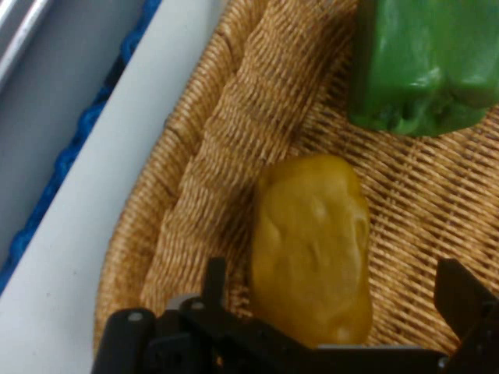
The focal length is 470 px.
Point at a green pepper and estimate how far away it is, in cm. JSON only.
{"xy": [421, 63], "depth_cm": 20.3}
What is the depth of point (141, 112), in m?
0.287
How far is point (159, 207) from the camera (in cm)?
22.5
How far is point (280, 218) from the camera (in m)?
0.208
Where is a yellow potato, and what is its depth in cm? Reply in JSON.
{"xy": [312, 249], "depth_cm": 20.3}
